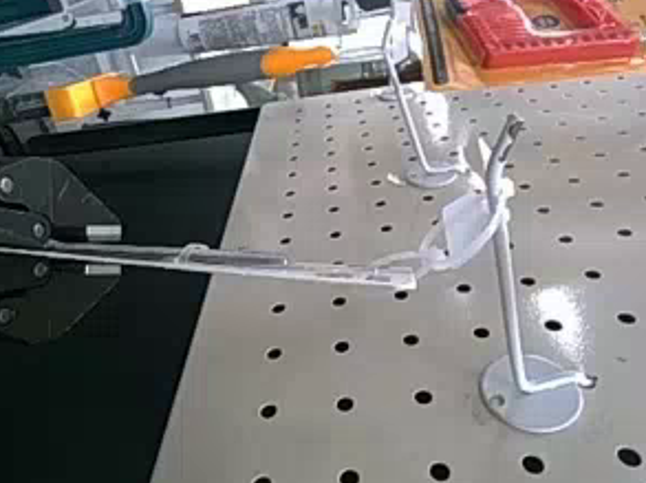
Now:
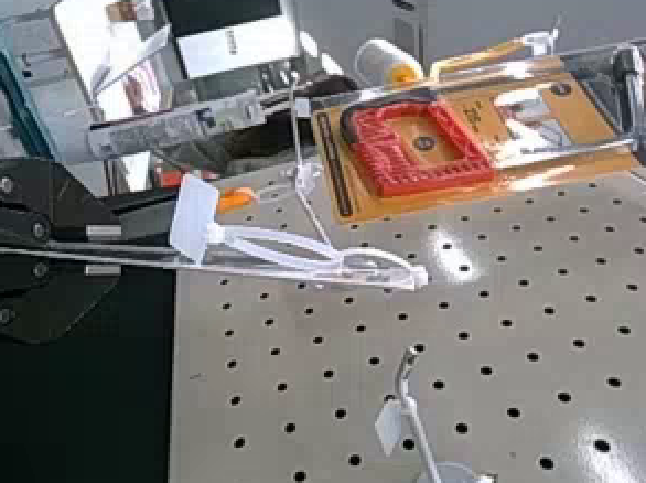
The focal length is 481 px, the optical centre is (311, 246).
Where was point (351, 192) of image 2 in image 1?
[450, 64]
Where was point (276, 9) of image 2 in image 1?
[388, 2]
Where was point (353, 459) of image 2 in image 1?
[409, 339]
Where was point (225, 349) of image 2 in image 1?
[282, 228]
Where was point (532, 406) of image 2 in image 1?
out of view
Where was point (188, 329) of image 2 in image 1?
[246, 209]
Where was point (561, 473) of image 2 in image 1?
out of view
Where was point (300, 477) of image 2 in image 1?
[343, 348]
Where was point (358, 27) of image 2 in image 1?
hidden
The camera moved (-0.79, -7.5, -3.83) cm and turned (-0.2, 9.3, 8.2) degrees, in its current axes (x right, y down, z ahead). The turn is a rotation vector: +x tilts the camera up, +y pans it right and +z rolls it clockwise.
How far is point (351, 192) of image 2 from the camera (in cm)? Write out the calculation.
In image 1: (450, 64)
Lens distortion: small
With the camera's turn undone = (450, 64) rotated by (0.2, -9.3, -8.2) degrees = (343, 55)
Parallax in y = 55 - 192 = -137 px
Pixels from centre = 55 - 246 = -191 px
Depth = (focal length * move down - pixels from centre * move ahead) / parallax = (481 * (-7.5) - (-191) * (-3.83)) / (-137) = (-3607.5 - 731.53) / (-137) = -4339.03 / (-137) = 31.7 cm
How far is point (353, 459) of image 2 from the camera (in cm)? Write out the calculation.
In image 1: (409, 339)
Lens distortion: small
With the camera's turn undone = (409, 339) rotated by (0.2, -9.3, -8.2) degrees = (342, 326)
Parallax in y = 326 - 459 = -133 px
Pixels from centre = 326 - 246 = 80 px
Depth = (focal length * move down - pixels from centre * move ahead) / parallax = (481 * (-7.5) - 80 * (-3.83)) / (-133) = (-3607.5 - (-306.4)) / (-133) = -3301.1 / (-133) = 24.8 cm
